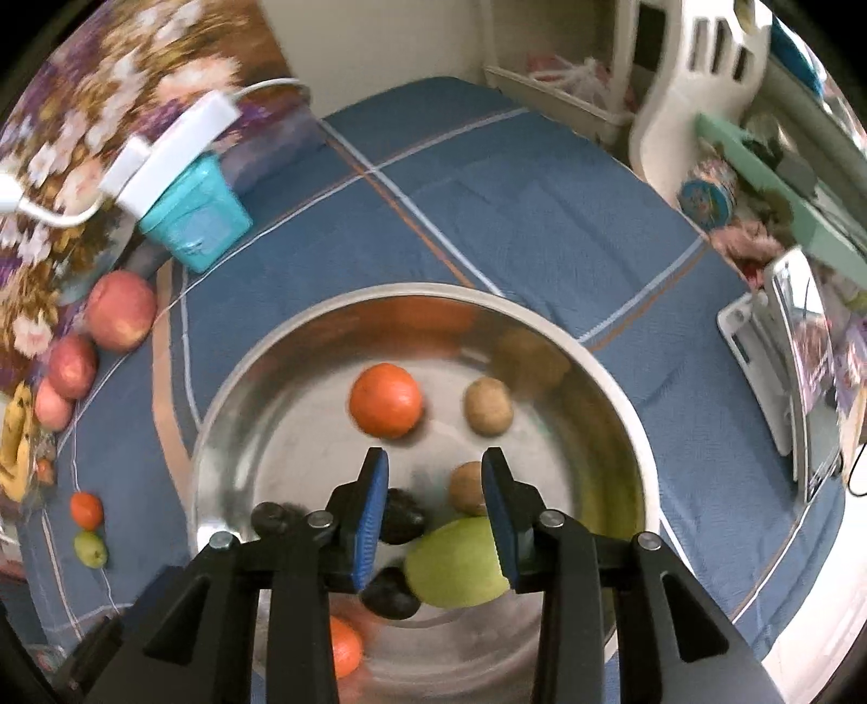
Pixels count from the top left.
* **the small brown round fruit at (x=489, y=411) grip opening (meters):** 0.022
* **distance between the bowl at (x=278, y=436) and the green fruit at (x=453, y=568) (meters):** 0.120
